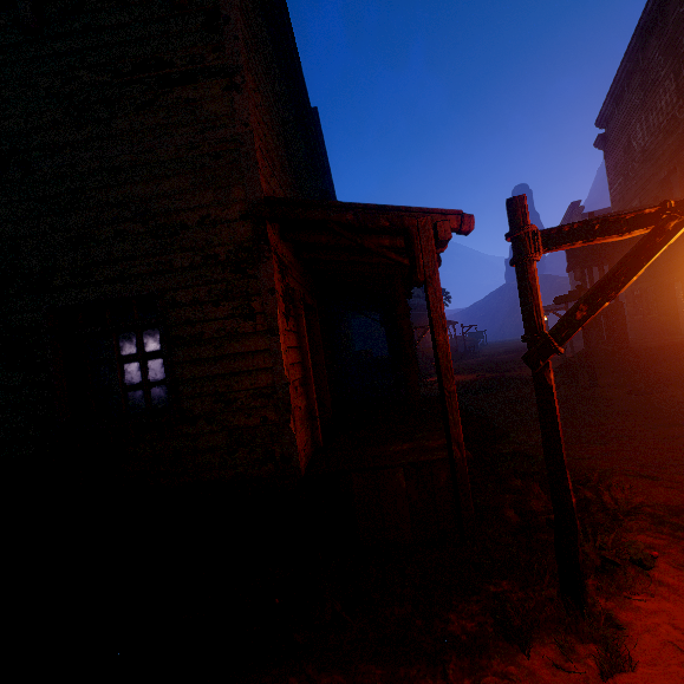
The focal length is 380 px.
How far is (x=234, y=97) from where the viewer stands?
440 centimetres

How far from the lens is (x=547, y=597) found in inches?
125

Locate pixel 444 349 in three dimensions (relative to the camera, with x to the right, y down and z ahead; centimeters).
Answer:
(111, 7, 407)

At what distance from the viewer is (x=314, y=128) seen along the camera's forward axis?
11078 millimetres

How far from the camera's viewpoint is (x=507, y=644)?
2789 mm

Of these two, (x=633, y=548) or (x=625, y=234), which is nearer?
(x=625, y=234)

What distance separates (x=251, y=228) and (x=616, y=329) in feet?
46.3

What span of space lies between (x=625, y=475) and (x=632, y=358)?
979 cm

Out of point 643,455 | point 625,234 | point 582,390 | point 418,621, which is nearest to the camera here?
point 625,234

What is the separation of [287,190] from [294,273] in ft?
5.40

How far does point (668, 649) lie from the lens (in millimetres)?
2555

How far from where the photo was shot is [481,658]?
2.71 meters

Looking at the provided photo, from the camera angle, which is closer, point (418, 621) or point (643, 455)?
point (418, 621)

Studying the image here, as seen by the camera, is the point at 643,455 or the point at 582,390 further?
the point at 582,390

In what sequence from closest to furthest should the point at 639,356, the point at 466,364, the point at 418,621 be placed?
the point at 418,621 < the point at 639,356 < the point at 466,364

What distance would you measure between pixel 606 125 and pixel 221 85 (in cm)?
2350

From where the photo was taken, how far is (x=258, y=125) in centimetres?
490

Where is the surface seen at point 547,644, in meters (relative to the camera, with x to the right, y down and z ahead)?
(1.51, 2.23, 2.72)

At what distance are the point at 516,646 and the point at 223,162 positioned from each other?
5.36 meters

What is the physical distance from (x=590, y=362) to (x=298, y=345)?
35.8 ft

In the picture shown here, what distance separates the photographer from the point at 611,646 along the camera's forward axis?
103 inches

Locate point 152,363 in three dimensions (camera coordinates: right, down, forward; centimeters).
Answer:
(-228, 25, 462)

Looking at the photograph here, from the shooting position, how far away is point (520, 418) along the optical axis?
31.2 ft
